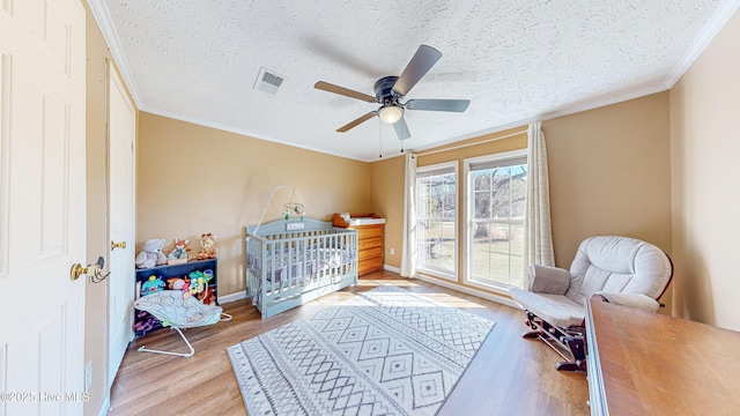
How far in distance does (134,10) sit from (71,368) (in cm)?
172

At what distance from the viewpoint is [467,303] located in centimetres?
284

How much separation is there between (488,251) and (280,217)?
3.00 m

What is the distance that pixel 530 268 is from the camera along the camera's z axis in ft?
7.34

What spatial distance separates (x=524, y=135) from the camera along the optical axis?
266 centimetres

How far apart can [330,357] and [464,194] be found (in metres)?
2.58

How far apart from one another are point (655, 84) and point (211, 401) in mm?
4044

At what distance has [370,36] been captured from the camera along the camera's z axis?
1.35 m

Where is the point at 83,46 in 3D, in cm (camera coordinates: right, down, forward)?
(-131, -74, 104)

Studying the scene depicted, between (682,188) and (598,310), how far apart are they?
5.24 ft

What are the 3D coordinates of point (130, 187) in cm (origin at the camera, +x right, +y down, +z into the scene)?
(-212, -18, 199)

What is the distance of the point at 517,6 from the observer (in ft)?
3.79

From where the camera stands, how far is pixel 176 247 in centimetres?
241

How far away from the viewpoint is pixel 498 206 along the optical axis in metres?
2.96

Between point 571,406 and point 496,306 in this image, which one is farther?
point 496,306

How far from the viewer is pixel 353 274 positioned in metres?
3.42

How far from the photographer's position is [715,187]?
4.47 ft

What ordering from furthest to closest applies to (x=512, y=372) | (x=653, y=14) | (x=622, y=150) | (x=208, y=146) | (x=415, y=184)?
1. (x=415, y=184)
2. (x=208, y=146)
3. (x=622, y=150)
4. (x=512, y=372)
5. (x=653, y=14)

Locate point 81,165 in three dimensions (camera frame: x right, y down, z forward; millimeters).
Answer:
(-1288, -188, 1009)

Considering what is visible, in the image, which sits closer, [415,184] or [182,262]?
[182,262]

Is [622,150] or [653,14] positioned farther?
[622,150]

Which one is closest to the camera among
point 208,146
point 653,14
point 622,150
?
point 653,14

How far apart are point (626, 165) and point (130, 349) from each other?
4.63 meters
